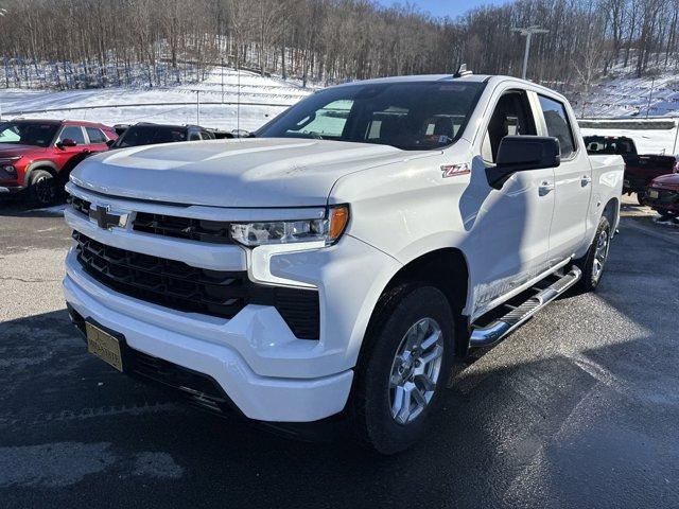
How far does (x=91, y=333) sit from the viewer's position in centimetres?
270

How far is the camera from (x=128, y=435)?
116 inches

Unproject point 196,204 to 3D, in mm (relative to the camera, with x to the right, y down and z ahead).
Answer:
(-571, -202, 2131)

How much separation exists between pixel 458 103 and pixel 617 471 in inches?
89.6

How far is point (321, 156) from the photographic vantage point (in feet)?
8.39

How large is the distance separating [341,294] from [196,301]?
62cm

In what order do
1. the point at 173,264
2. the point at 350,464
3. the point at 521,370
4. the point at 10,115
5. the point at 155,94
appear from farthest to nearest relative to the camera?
the point at 155,94 > the point at 10,115 > the point at 521,370 > the point at 350,464 > the point at 173,264

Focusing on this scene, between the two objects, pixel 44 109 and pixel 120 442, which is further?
pixel 44 109

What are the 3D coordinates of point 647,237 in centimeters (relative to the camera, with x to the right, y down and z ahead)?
(579, -33, 1001)

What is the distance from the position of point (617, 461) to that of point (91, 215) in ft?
9.90

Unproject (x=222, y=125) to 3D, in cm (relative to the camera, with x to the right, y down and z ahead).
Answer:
(-789, -867, 3581)

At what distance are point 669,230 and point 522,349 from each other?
8586mm

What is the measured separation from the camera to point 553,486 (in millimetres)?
2617

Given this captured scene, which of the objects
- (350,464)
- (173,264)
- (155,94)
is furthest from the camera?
(155,94)

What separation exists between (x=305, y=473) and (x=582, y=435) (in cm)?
164

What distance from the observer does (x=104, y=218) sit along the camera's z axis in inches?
97.8

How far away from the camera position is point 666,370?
13.1 feet

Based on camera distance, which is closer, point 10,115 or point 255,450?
point 255,450

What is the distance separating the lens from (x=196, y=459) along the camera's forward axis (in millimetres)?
2742

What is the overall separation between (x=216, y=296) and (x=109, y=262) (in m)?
0.72

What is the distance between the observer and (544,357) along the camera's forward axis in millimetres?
4172

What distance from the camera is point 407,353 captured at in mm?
2713
